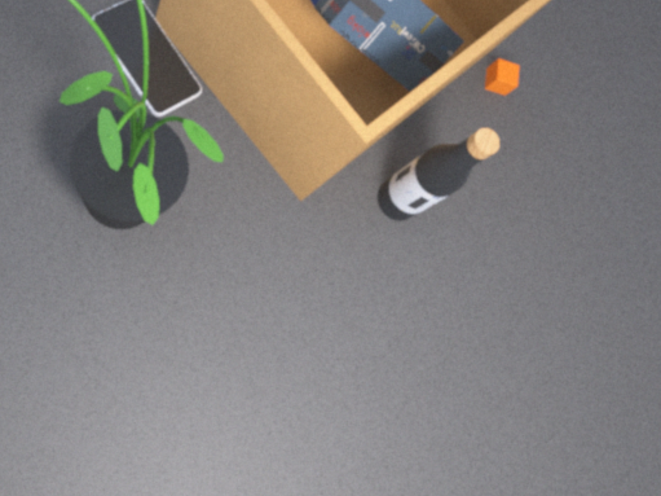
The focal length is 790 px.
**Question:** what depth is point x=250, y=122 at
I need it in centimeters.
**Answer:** about 98.2 cm

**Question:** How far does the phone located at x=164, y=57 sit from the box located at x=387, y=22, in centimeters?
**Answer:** about 28.4 cm

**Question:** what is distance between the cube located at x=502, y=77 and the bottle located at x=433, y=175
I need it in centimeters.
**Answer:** about 29.2 cm

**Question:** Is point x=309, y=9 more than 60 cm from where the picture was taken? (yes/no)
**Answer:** yes

